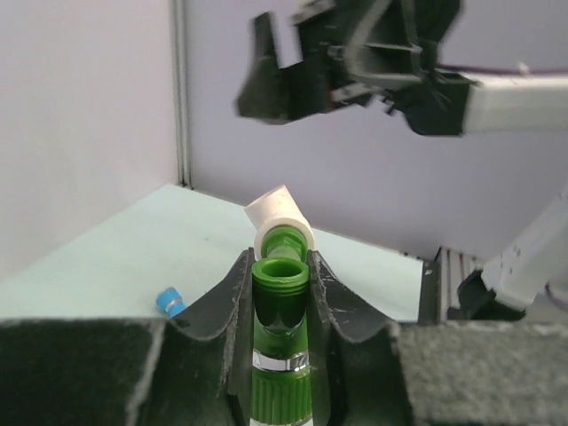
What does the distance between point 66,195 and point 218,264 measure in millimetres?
329

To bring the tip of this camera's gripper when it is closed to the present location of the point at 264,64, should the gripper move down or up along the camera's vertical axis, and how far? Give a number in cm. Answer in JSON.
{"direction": "up", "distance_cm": 14.8}

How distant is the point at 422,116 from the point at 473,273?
0.999 feet

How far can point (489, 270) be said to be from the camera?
1.663 feet

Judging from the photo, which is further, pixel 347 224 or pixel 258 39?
pixel 347 224

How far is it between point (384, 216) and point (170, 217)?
52.4 cm

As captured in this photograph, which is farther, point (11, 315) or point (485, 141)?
point (485, 141)

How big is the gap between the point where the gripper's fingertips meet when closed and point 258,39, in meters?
0.24

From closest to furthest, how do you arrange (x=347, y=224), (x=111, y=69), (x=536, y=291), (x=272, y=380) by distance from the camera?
(x=272, y=380) < (x=536, y=291) < (x=111, y=69) < (x=347, y=224)

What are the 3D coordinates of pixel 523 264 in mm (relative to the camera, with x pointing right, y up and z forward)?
(313, -64, 454)

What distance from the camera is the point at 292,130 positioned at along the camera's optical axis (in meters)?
0.85

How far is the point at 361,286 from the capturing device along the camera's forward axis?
0.70 m

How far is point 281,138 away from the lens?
870 millimetres

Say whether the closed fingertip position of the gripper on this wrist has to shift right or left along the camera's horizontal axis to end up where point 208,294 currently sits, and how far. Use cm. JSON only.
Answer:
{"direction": "left", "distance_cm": 2.1}

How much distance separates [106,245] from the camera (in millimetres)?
718

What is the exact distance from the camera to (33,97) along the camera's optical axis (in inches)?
22.41

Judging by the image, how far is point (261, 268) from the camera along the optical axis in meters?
0.13

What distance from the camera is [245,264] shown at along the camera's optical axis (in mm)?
131

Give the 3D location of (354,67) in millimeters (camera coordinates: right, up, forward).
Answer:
(43, 93, 218)

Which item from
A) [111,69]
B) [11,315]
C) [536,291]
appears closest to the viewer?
[536,291]

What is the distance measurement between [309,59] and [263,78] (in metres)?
0.05

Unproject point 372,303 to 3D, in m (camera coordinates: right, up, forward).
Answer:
(0.164, -0.168, 0.665)

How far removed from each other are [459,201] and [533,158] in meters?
0.16

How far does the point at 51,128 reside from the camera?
612 millimetres

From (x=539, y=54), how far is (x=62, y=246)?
977mm

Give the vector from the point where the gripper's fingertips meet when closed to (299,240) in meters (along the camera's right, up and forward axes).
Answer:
(0.009, 0.003, 0.046)

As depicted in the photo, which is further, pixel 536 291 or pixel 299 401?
pixel 536 291
